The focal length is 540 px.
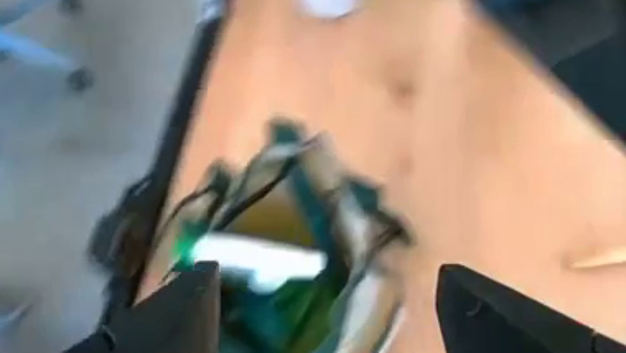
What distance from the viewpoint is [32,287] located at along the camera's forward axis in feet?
4.51

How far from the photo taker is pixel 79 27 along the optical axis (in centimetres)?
184.4

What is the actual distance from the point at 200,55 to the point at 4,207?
1183mm

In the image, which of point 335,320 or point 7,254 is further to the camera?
point 7,254

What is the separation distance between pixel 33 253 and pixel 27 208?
0.15 m

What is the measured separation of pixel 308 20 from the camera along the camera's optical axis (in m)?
0.64

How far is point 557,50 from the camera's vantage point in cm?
21.7

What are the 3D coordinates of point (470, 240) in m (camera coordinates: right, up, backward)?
(0.140, -0.057, -0.486)

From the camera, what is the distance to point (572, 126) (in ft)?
1.77

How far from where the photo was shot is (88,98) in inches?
66.29

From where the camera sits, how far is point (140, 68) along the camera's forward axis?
5.689ft

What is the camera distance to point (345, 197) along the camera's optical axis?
15.18 inches

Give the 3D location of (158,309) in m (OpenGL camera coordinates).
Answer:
(-0.024, -0.020, -0.080)

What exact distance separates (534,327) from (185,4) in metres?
1.96

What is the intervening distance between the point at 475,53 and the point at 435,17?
0.07 m

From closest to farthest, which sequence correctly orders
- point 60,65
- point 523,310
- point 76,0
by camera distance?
point 523,310
point 60,65
point 76,0

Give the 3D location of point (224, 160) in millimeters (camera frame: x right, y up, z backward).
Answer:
(-91, 16, -547)

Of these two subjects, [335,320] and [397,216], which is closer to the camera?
[335,320]

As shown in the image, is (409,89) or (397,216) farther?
(409,89)

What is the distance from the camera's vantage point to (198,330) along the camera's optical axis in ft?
0.28

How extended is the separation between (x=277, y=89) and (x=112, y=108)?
1224mm

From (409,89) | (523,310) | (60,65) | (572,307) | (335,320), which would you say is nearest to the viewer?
(523,310)

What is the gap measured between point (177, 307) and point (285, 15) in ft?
1.99
